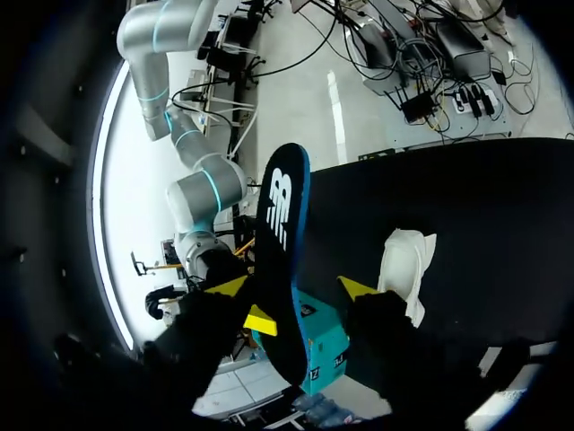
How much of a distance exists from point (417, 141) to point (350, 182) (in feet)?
2.367

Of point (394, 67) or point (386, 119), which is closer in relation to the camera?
point (394, 67)

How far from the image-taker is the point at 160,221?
2.375 meters

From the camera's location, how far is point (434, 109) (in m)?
0.680

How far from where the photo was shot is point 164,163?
2.408 m

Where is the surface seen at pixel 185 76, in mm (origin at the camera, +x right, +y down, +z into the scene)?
(-2013, -2468, 2426)

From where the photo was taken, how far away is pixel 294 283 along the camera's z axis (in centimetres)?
13.0

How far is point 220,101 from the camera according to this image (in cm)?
245.1

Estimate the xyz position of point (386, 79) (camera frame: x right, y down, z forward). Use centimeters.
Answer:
(47.2, -66.2, 70.7)

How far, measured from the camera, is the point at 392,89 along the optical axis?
0.772m

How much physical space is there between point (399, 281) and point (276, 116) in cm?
228.1

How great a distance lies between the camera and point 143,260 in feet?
7.114

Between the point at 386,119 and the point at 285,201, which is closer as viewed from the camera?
the point at 285,201

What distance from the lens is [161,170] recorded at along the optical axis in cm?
238.5

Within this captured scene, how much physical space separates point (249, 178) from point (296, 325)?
2.811m

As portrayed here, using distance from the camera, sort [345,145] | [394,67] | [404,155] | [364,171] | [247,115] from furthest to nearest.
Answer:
[247,115] > [345,145] > [394,67] > [364,171] > [404,155]

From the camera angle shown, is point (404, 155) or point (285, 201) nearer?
point (285, 201)

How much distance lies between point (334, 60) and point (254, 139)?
5.490 ft

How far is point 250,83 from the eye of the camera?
2676 millimetres

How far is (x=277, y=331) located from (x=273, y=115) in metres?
2.435

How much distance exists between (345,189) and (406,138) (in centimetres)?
74.0

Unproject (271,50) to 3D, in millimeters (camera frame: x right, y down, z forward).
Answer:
(-342, -2450, 2136)

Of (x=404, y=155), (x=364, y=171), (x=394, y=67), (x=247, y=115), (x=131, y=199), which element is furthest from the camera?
(x=247, y=115)
